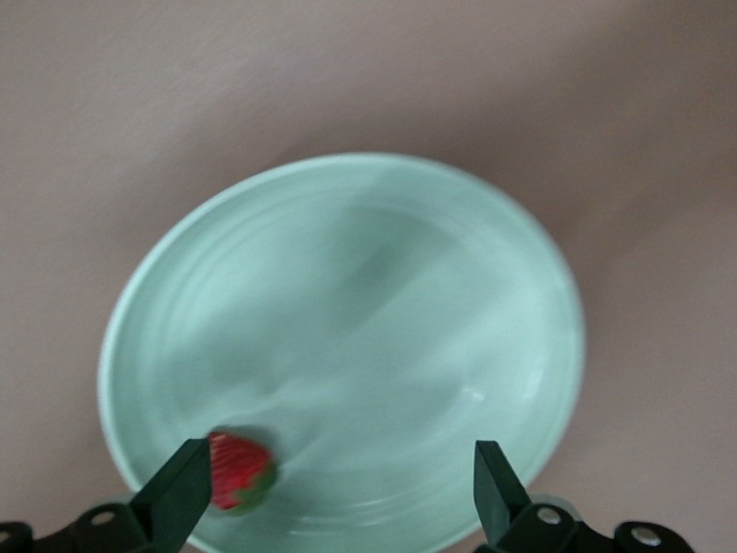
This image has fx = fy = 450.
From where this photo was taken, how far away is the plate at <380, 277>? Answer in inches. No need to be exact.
8
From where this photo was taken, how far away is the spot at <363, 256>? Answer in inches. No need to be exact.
7
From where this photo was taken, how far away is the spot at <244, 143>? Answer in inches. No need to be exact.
7
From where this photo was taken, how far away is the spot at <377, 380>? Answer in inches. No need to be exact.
8
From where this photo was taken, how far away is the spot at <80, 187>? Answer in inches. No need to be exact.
6
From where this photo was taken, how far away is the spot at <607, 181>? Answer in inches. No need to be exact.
8
